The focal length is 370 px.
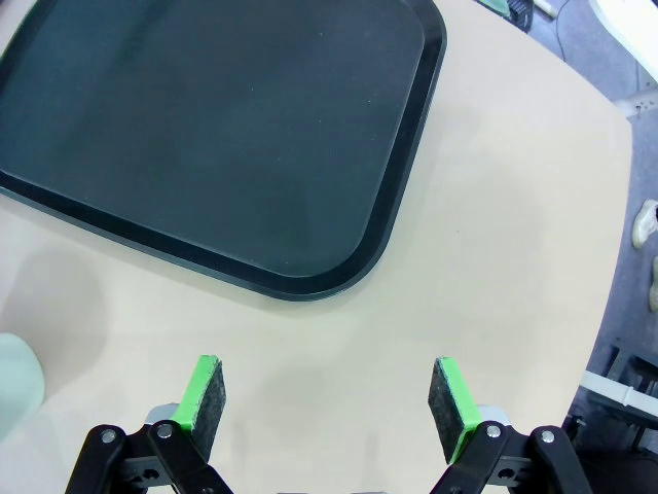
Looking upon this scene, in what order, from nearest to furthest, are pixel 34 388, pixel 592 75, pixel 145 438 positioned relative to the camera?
pixel 145 438 < pixel 34 388 < pixel 592 75

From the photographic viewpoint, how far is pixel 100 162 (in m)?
0.22

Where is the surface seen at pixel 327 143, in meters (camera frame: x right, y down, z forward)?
(-0.002, -0.075, 0.242)

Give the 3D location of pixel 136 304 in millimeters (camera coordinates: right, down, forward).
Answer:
(-131, 32, 226)

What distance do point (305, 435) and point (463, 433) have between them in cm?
18.2

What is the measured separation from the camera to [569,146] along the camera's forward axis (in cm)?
27.9

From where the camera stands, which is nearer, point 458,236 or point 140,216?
point 140,216

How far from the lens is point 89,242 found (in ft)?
0.72

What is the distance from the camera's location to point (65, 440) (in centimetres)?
21.6

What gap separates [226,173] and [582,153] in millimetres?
310

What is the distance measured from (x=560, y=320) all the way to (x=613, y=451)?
5.858ft

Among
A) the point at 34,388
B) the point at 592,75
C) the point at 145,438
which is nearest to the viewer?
the point at 145,438

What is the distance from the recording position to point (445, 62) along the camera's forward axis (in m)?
0.26

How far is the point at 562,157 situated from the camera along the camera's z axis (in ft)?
0.91

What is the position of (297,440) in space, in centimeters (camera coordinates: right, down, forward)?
(-2.4, 13.3, 24.6)

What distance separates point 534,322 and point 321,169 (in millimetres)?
211

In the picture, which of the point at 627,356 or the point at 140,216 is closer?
the point at 140,216

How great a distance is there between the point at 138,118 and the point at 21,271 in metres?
0.15

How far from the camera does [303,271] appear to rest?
0.794 ft

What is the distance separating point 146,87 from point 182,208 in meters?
0.09

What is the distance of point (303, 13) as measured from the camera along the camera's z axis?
0.23 meters

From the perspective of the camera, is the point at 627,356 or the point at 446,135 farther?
the point at 627,356

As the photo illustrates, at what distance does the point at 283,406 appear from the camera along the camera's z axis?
0.800ft
